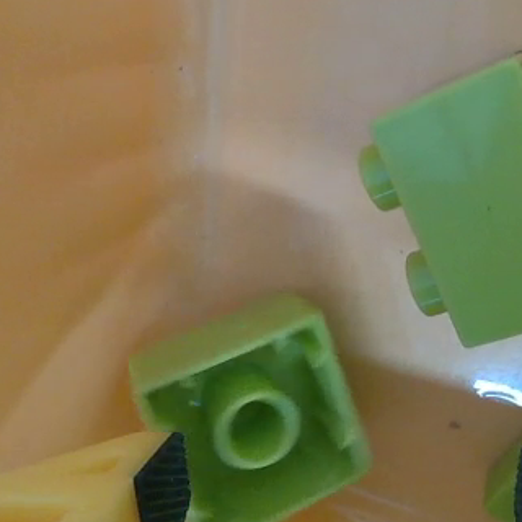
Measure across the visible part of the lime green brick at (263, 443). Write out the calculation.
Actual size ≈ 3.6 cm
Endpoints: (214, 322), (292, 512)
Apparent size = √((292 - 214)² + (512 - 322)²) = 205 px
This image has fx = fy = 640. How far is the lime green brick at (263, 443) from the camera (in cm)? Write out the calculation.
Depth = focal length · actual size / apparent size = 640 · 3.6 / 205 = 11.2 cm
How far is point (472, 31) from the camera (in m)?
0.099
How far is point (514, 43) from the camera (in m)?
0.098
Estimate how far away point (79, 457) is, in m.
0.080
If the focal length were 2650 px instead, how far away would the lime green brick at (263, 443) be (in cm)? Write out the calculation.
Depth = focal length · actual size / apparent size = 2650 · 3.6 / 205 = 46.5 cm
